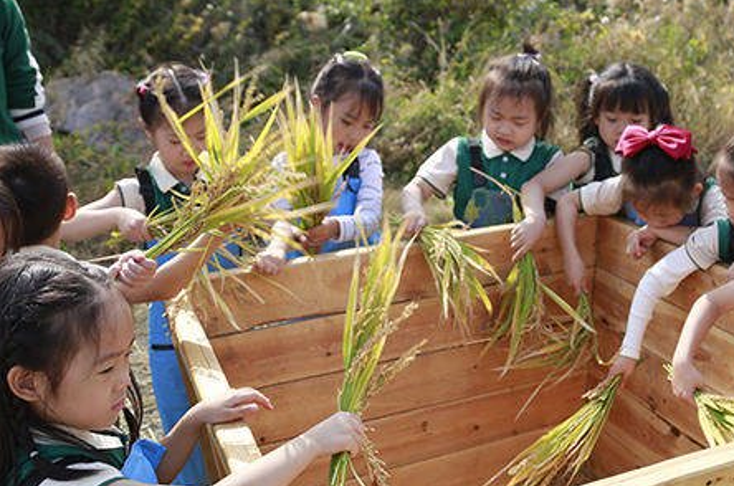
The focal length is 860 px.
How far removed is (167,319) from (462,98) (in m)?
4.90

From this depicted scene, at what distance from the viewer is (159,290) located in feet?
8.23

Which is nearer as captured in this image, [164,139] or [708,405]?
[708,405]

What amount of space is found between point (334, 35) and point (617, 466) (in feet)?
23.0

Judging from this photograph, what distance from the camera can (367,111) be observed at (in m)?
3.13

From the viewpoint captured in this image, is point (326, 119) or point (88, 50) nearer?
point (326, 119)

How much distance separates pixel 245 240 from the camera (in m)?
2.74

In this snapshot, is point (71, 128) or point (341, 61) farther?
point (71, 128)

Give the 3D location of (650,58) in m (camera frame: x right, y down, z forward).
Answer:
(2.45, -1.60, 7.13)

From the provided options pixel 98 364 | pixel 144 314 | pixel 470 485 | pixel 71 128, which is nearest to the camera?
pixel 98 364

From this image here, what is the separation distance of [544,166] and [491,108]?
322 millimetres

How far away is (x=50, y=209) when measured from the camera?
7.37 ft

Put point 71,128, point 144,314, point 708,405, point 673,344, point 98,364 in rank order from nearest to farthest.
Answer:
point 98,364, point 708,405, point 673,344, point 144,314, point 71,128

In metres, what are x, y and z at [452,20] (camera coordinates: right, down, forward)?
(0.84, -2.17, 8.27)

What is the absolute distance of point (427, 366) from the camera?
304 cm

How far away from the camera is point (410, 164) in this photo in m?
6.94

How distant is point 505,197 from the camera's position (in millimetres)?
3345

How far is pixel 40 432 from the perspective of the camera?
1673mm

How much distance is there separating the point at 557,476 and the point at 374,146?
4223 mm

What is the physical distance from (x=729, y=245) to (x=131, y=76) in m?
6.94

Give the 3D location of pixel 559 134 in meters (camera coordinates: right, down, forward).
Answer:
(1.54, -0.86, 6.67)

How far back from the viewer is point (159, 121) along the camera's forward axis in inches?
115

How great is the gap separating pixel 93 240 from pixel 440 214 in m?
2.27
